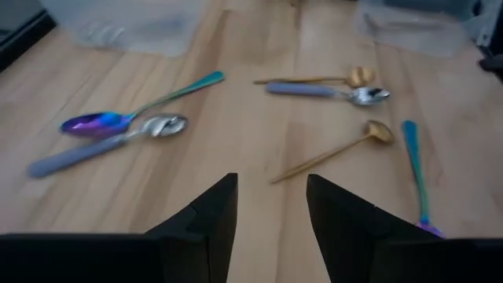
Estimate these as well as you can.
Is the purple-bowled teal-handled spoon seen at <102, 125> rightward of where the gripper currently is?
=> no
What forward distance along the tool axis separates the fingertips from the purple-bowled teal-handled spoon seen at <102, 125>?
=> 168 millimeters
